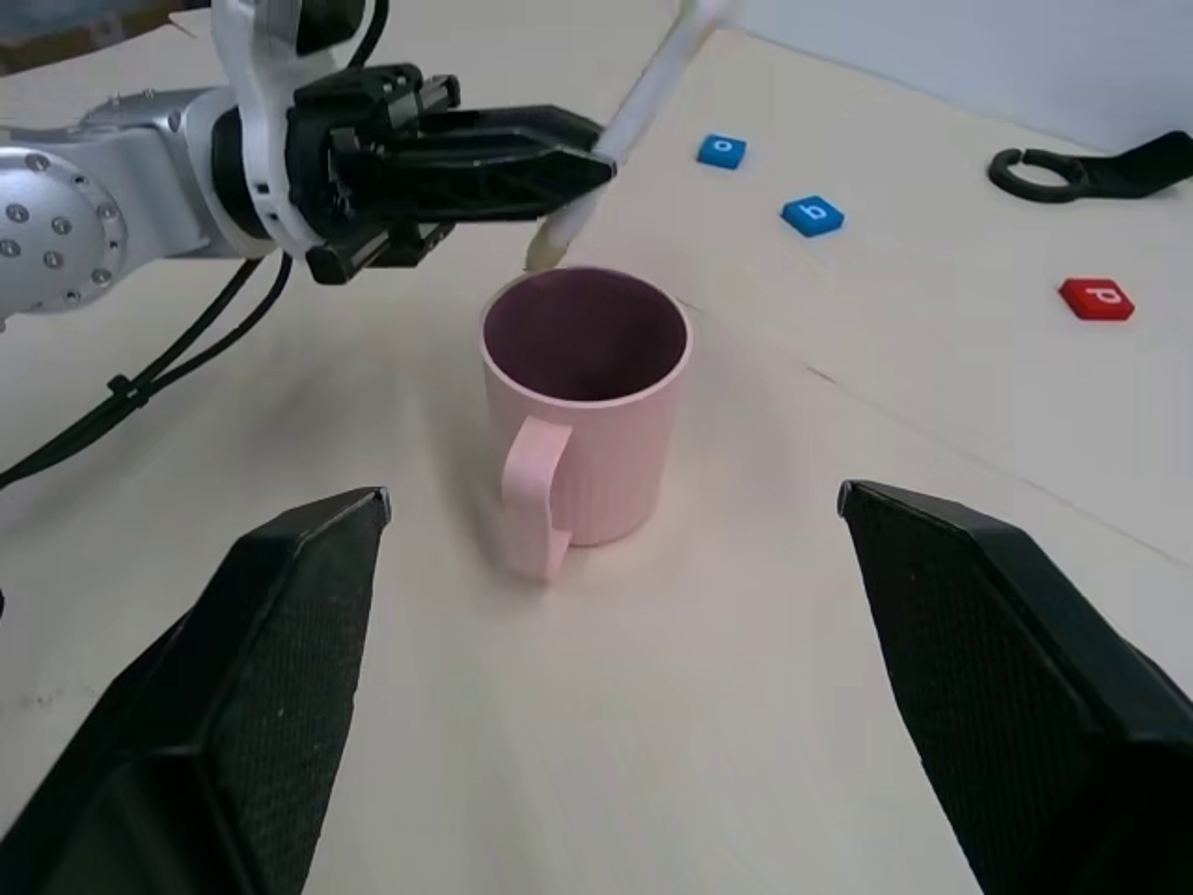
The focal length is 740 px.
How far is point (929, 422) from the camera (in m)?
0.37
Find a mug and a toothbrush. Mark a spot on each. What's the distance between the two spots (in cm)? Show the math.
Mug: at (586, 349), depth ~ 30.4 cm
Toothbrush: at (627, 131), depth ~ 22.3 cm
Gap in the image plane ~ 5.7 cm
Depth gap = 30.4 - 22.3 = 8.1 cm
Total distance = sqrt(gap in the image plane**2 + depth gap**2) = sqrt(5.7**2 + 8.1**2) = 9.9 cm
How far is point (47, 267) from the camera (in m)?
0.23
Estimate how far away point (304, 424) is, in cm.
37.2
